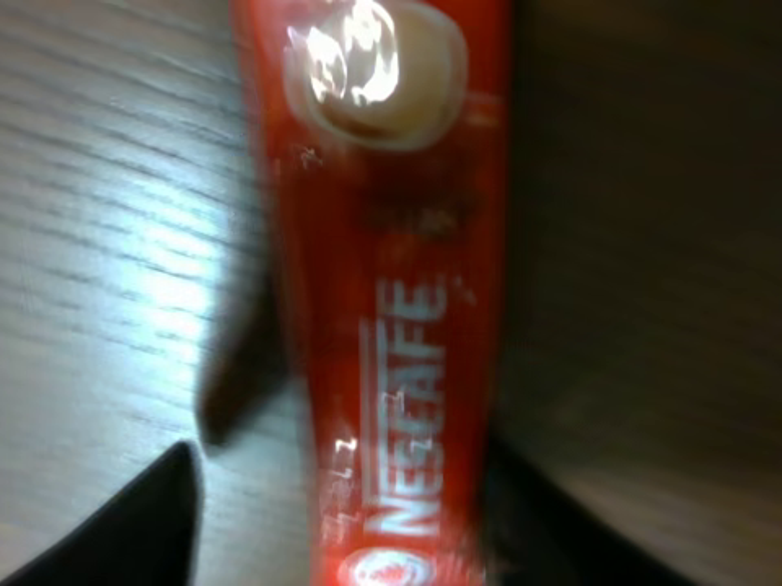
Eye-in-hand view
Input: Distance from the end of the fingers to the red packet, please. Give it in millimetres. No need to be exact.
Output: 69
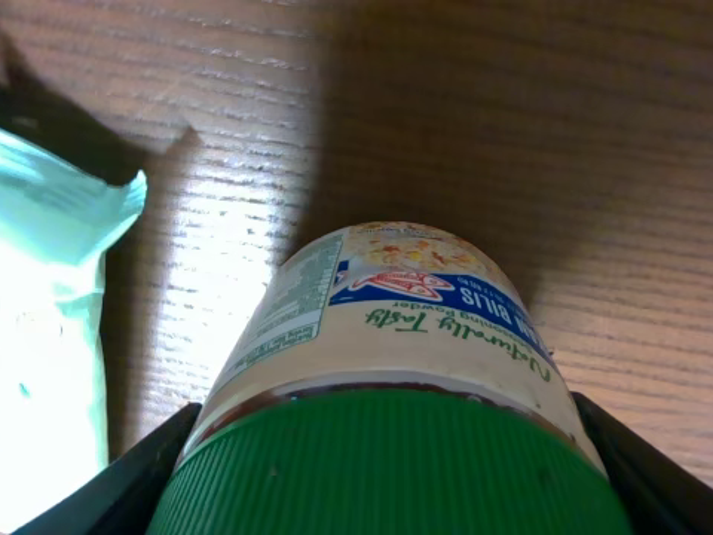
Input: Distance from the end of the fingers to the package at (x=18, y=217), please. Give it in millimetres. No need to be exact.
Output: 79
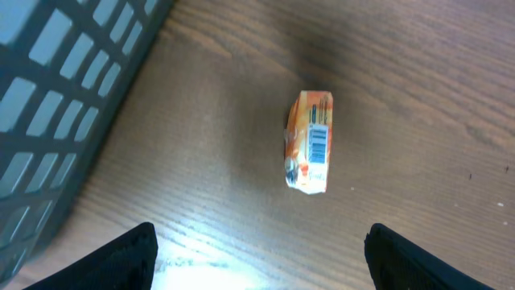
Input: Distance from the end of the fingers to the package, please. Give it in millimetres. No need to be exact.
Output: 114
